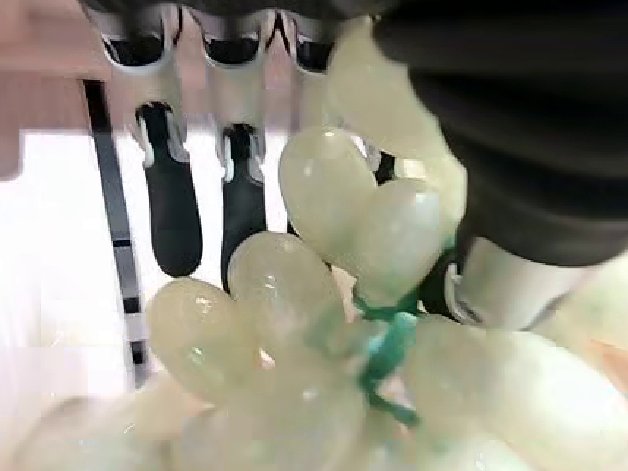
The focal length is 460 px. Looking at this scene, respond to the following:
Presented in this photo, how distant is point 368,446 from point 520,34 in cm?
7.8

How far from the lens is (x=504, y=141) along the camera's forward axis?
0.064 meters

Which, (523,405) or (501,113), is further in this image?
(523,405)

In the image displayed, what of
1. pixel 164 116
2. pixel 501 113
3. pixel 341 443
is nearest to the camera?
pixel 501 113

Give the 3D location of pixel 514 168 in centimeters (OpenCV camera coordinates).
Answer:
(2.8, -0.9, 6.8)

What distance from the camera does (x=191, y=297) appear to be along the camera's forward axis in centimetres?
10.0

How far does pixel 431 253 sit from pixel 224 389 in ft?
0.171

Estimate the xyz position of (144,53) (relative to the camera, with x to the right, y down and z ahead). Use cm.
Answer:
(-4.1, -4.4, 11.1)

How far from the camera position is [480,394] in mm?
97

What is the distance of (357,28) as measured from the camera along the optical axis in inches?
4.13

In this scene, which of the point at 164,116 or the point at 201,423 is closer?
the point at 201,423

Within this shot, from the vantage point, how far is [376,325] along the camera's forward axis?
102mm

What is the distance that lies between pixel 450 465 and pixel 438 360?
0.021 m

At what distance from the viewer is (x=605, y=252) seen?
0.077 meters

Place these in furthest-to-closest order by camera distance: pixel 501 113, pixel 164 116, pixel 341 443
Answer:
pixel 164 116 > pixel 341 443 > pixel 501 113

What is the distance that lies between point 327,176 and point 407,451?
0.062 m

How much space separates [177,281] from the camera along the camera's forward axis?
10.4cm

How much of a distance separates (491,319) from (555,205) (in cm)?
3.7

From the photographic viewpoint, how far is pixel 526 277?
0.274ft

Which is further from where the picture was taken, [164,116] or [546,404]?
[164,116]

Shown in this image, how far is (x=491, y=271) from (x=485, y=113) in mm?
34

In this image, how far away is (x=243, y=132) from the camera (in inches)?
5.72

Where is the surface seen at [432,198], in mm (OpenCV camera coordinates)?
(25, -8, 101)
